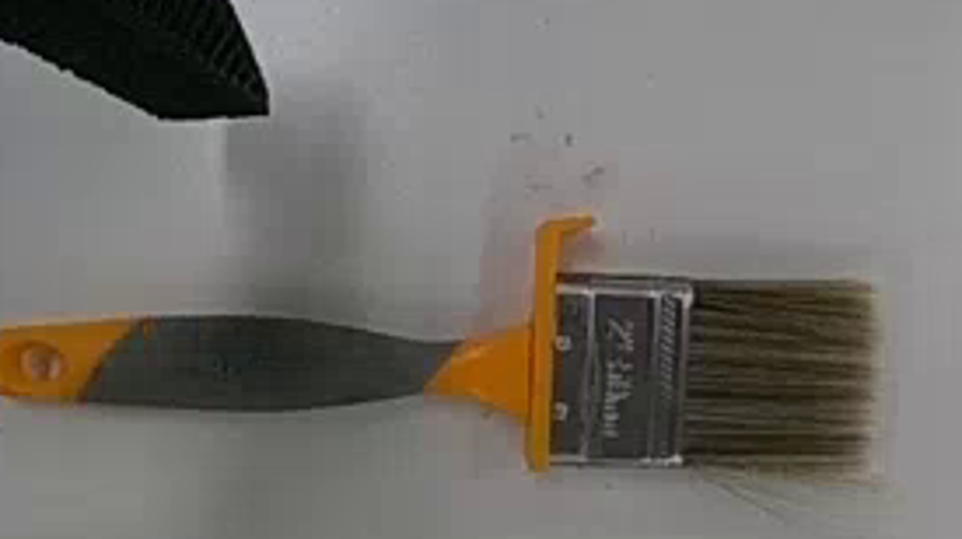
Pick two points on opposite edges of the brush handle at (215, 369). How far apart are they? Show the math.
Physical span ~ 2.3 cm
Edges: (215, 316), (215, 407)
Span in pixels = 407 - 316 = 91 px
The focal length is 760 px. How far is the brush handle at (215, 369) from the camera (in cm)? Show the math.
Distance = focal length * physical span / span in pixels = 760 * 2.3 / 91 = 19.2 cm
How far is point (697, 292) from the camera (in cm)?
19.4
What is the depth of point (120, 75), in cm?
17.5
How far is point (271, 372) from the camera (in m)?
0.188
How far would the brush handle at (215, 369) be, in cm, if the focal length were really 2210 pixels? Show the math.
Distance = focal length * physical span / span in pixels = 2210 * 2.3 / 91 = 55.9 cm
